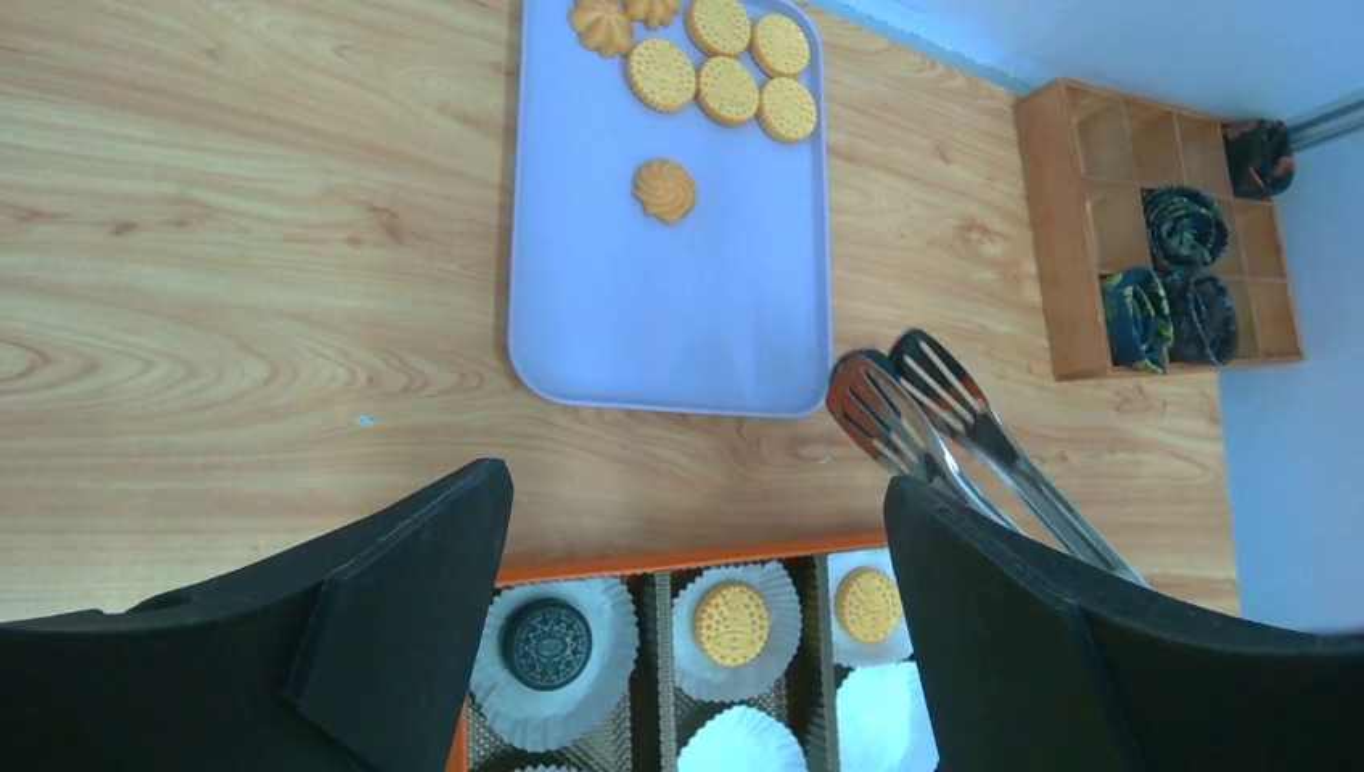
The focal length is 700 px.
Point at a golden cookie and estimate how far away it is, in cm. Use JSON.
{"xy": [731, 623], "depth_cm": 41.3}
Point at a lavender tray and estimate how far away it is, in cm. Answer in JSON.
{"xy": [669, 314], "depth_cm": 43.8}
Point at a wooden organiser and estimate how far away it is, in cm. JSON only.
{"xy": [1110, 143], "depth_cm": 64.2}
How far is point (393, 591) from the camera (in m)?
0.094
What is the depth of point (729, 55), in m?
0.476
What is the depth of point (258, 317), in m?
0.337
